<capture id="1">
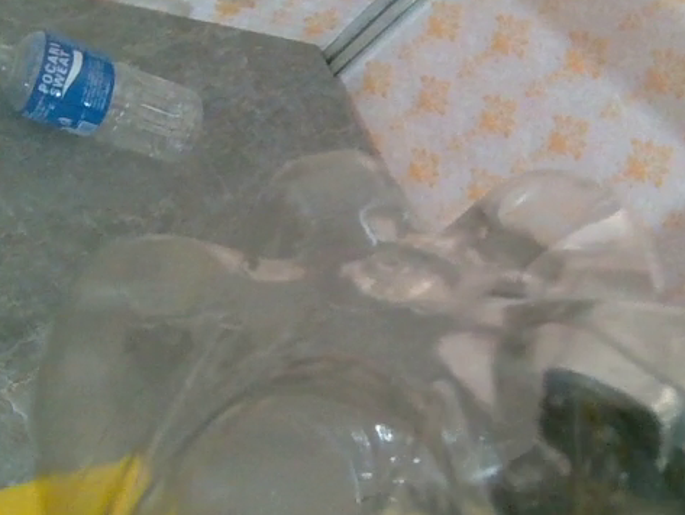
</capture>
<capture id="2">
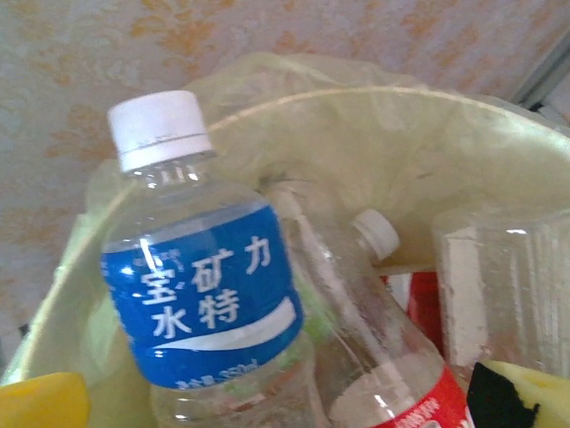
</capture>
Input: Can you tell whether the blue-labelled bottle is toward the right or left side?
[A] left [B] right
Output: A
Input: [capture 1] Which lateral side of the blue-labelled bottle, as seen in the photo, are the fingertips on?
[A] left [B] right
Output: B
